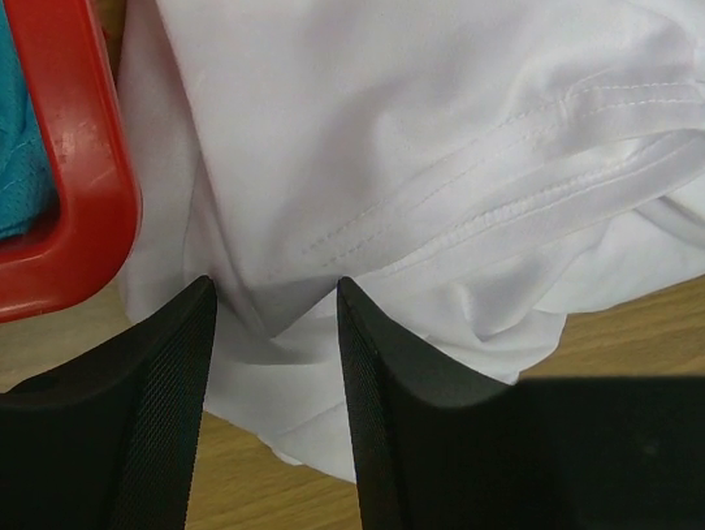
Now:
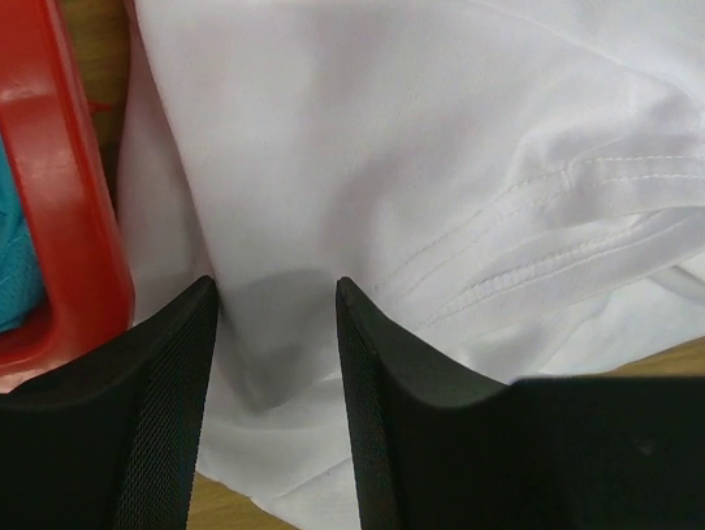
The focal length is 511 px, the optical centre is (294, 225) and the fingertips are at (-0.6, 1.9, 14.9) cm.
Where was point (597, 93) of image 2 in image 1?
[594, 23]
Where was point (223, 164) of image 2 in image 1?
[225, 91]
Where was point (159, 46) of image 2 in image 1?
out of view
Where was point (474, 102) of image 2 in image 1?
[472, 30]
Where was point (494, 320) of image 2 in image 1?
[495, 252]
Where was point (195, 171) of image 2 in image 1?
[197, 95]
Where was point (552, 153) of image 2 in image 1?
[550, 83]
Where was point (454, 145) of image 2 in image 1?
[448, 72]
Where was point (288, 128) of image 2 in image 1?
[287, 53]
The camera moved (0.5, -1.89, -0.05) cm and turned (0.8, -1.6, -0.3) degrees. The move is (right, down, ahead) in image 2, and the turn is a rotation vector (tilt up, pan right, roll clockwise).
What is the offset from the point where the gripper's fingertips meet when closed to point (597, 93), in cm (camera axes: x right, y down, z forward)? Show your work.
Match in image 1: (594, 23)
Lens distortion: small
Without the rotation = (594, 23) rotated by (-0.8, 1.6, 0.3) degrees = (613, 29)
Disparity in y = 29 - 93 = -64 px
Pixels from centre = 29 - 225 = -196 px
Depth = (focal length * move down - pixels from centre * move ahead) / disparity = (511 * (-1.89) - (-196) * (-0.05)) / (-64) = (-965.79 - 9.8) / (-64) = -975.59 / (-64) = 15.2 cm
Right of the camera = (x - centre x) * depth / focal length = (597 - 294) * 15.2 / 511 = 9.0 cm
Down from the camera = (y - centre y) * depth / focal length = (93 - 225) * 15.2 / 511 = -3.9 cm
From the fingertips = (right, down, depth) - fingertips = (9.0, -3.9, 15.2) - (-0.6, 1.9, 14.9) = (9.6, -5.8, 0.3) cm
Between the fingers? no
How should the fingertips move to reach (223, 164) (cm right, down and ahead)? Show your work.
Match in image 1: (225, 91)
Lens distortion: small
Without the rotation = (225, 91) rotated by (-0.8, 1.6, 0.3) degrees = (240, 99)
Disparity in y = 99 - 164 = -65 px
Pixels from centre = 99 - 225 = -126 px
Depth = (focal length * move down - pixels from centre * move ahead) / disparity = (511 * (-1.89) - (-126) * (-0.05)) / (-65) = (-965.79 - 6.3) / (-65) = -972.09 / (-65) = 15.0 cm
Right of the camera = (x - centre x) * depth / focal length = (223 - 294) * 15.0 / 511 = -2.1 cm
Down from the camera = (y - centre y) * depth / focal length = (164 - 225) * 15.0 / 511 = -1.8 cm
From the fingertips = (right, down, depth) - fingertips = (-2.1, -1.8, 15.0) - (-0.6, 1.9, 14.9) = (-1.5, -3.7, 0.1) cm
Between the fingers? no
